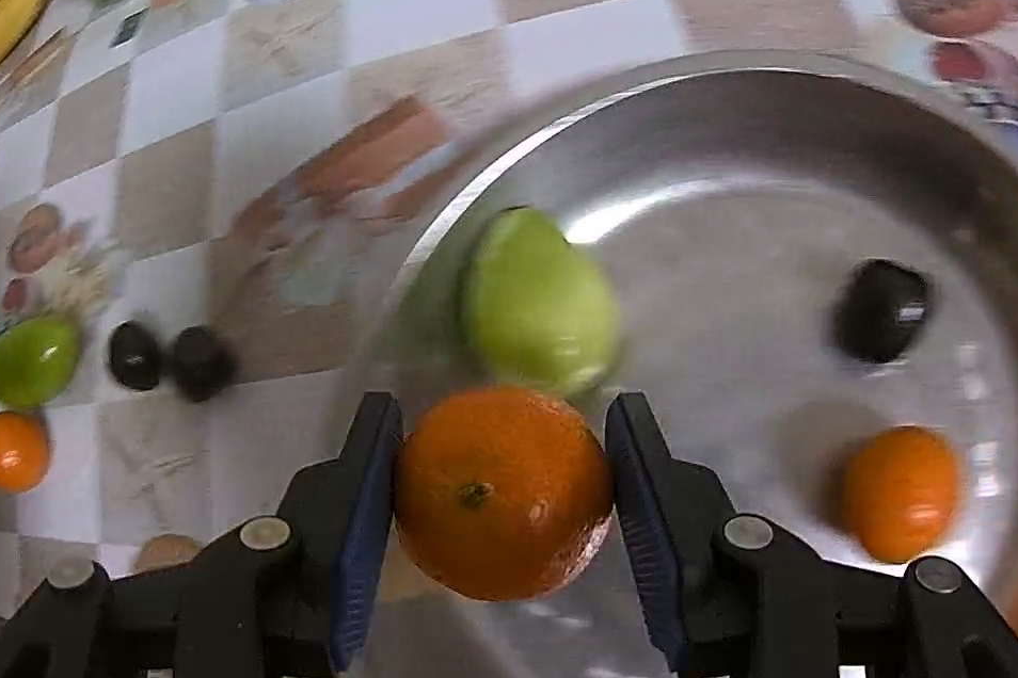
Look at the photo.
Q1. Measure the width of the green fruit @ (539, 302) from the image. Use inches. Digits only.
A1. 1.9

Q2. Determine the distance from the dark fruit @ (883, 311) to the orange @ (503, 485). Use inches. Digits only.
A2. 4.7

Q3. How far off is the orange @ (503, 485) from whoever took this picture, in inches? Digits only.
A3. 3.9

